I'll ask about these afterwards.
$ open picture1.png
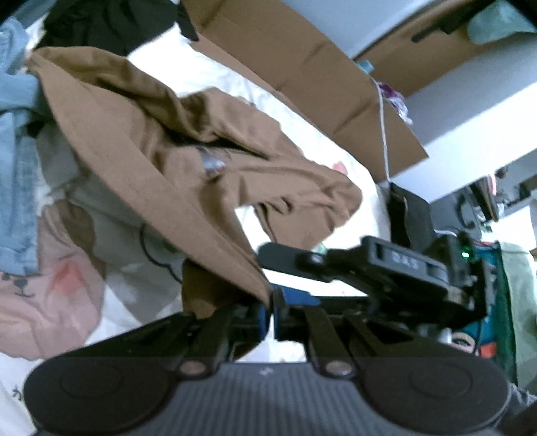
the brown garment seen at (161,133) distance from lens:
26.8 cm
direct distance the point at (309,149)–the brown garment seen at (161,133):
37.3 cm
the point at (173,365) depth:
5.7 cm
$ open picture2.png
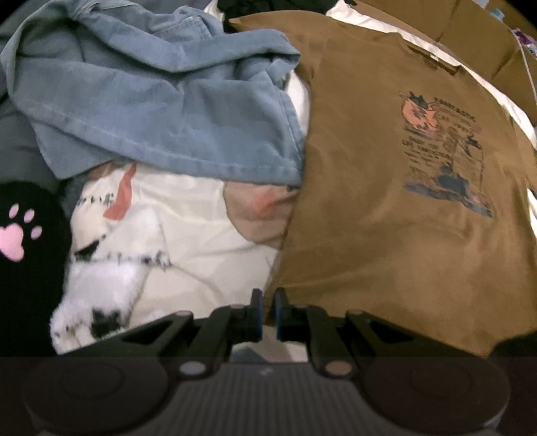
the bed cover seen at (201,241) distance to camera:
30.1 cm
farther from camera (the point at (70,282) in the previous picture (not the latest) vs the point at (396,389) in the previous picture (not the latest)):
the point at (70,282) in the previous picture (not the latest)
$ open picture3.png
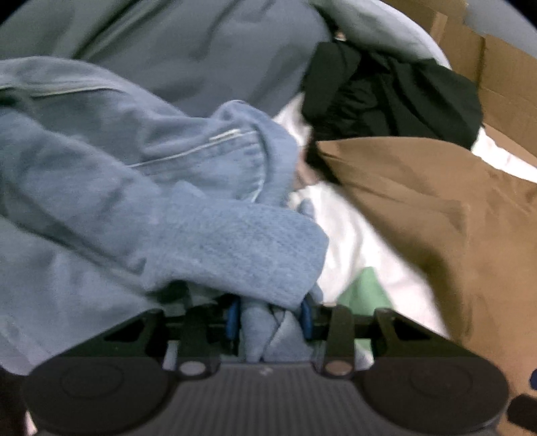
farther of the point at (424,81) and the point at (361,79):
the point at (361,79)
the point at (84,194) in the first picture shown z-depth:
22.7 cm
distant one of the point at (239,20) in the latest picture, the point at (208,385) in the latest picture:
the point at (239,20) in the latest picture
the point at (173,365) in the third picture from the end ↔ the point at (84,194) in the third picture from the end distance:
26.4 cm
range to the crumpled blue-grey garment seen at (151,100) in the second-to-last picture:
29.1 cm
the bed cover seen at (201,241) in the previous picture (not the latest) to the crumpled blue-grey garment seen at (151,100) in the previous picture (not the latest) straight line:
21.6 cm
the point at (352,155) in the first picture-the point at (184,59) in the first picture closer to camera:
the point at (184,59) in the first picture
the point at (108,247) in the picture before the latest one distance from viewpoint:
26.6 cm
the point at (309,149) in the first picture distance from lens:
55.6 cm
